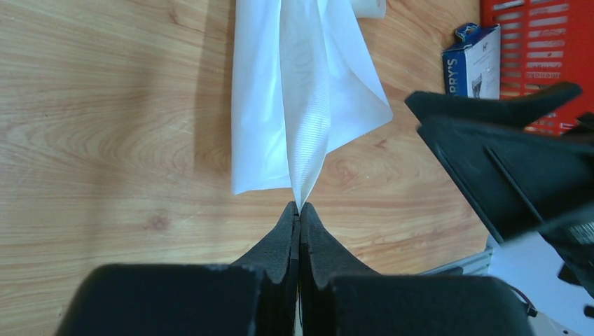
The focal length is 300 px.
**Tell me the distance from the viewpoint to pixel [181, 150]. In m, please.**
0.217 meters.

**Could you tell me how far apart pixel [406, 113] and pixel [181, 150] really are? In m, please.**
0.289 meters.

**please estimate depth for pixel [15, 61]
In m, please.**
0.153 meters.

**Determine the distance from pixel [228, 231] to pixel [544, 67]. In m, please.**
0.492 meters.

